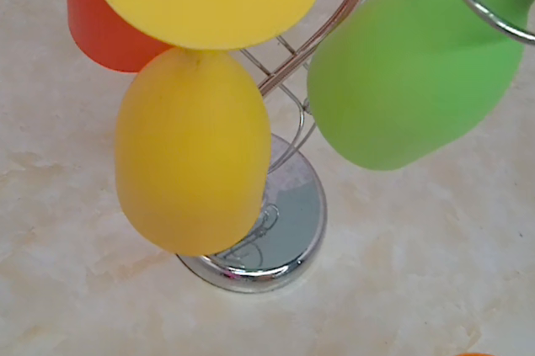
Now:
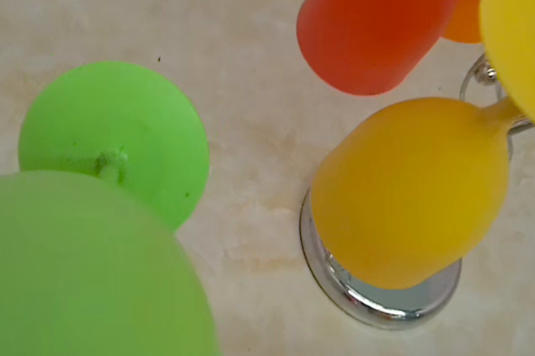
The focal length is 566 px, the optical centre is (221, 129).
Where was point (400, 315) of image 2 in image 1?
[280, 272]
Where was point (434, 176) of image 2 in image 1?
[170, 125]
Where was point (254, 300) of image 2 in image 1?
[126, 309]
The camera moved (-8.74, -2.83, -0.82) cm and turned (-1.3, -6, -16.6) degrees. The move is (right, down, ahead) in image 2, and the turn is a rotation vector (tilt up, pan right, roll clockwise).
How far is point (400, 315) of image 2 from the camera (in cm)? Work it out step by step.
In image 1: (280, 272)
Lens distortion: small, but non-square pixels can throw off triangulation
Estimated depth ≈ 46.4 cm
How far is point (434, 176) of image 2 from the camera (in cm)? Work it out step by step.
In image 1: (170, 125)
Lens distortion: small
With the camera's turn undone = (170, 125) rotated by (1.3, 6, 16.6) degrees = (234, 107)
Disparity in x = 234 - 434 = -200 px
Pixels from centre = 234 - 221 = 13 px
Depth = (focal length * move right - pixels from centre * move ahead) / disparity = (566 * (-8.74) - 13 * (-0.82)) / (-200) = (-4946.84 - (-10.66)) / (-200) = -4936.18 / (-200) = 24.7 cm
